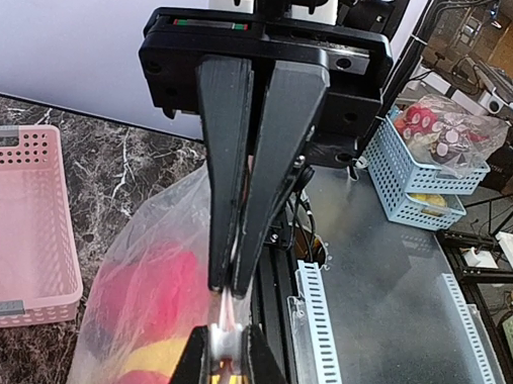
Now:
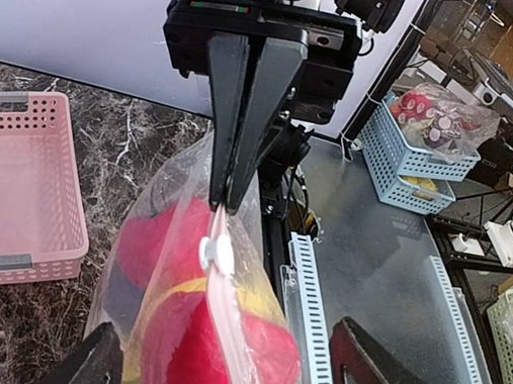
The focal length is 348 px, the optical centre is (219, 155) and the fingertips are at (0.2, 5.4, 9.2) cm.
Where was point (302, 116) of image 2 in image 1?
[317, 160]
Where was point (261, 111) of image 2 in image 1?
[274, 162]
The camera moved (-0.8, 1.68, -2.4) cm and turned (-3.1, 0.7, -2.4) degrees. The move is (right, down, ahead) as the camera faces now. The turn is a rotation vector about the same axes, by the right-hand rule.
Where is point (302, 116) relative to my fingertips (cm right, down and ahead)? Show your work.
Match in image 1: (317, 160)
Lens distortion: small
Without the rotation = (317, 160) rotated by (3.1, -0.7, 2.4) degrees = (313, 145)
Parallax in y = 145 - 116 = 29 px
Pixels from centre = 145 - 155 = -10 px
Depth = (focal length * move down - pixels from centre * move ahead) / parallax = (348 * 1.68 - (-10) * (-2.4)) / 29 = (584.64 - 24) / 29 = 560.64 / 29 = 19.3 cm
Right of the camera = (x - centre x) * depth / focal length = (302 - 219) * 19.3 / 348 = 4.6 cm
Down from the camera = (y - centre y) * depth / focal length = (116 - 155) * 19.3 / 348 = -2.2 cm
Offset = (right, down, depth) - fingertips = (4.6, -2.2, 19.3) - (0.2, 5.4, 9.2) = (4.4, -7.6, 10.1) cm
Between the fingers? no
